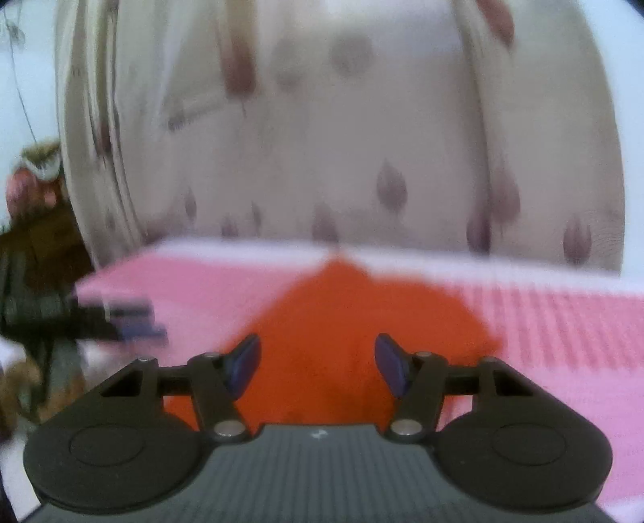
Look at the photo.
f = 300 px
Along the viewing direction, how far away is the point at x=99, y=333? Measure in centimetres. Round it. 26cm
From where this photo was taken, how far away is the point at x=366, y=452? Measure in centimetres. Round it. 5cm
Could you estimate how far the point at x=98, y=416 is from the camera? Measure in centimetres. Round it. 5cm
